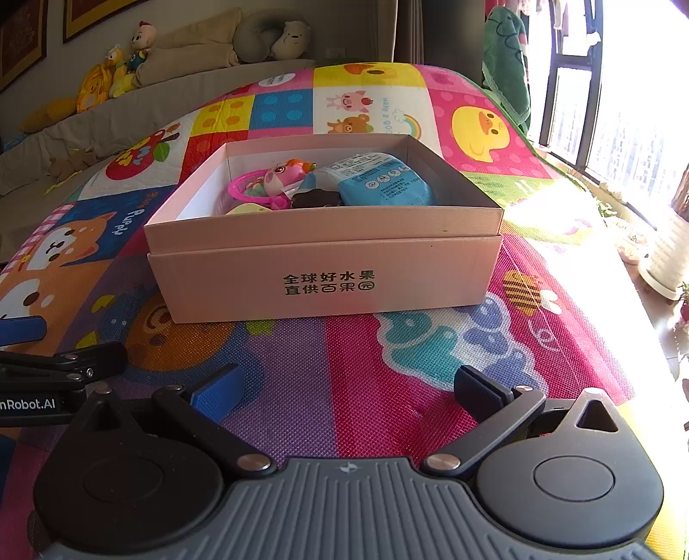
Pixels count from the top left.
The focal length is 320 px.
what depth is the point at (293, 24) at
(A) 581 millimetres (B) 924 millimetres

(B)

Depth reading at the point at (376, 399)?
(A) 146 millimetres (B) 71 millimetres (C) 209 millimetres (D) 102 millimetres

(A)

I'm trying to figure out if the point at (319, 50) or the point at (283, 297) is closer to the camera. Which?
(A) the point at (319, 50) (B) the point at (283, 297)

(B)

